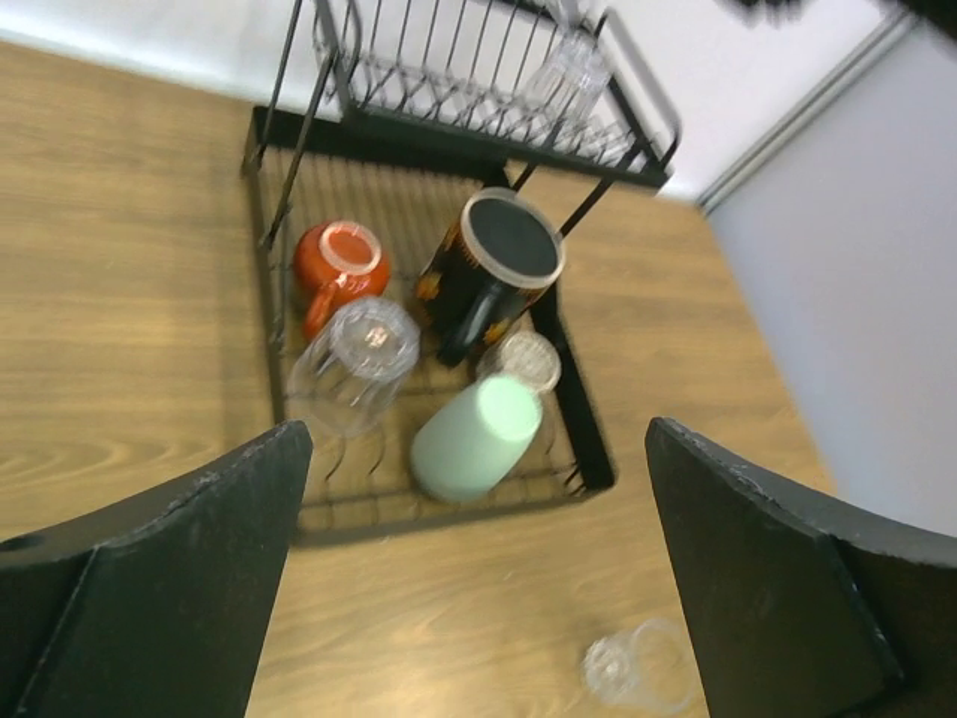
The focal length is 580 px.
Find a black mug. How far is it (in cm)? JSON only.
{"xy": [500, 258], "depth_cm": 48.4}
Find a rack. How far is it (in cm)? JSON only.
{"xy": [361, 168], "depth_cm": 64.2}
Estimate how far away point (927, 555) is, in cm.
6.3
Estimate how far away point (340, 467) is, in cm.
46.8
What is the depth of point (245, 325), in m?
0.502
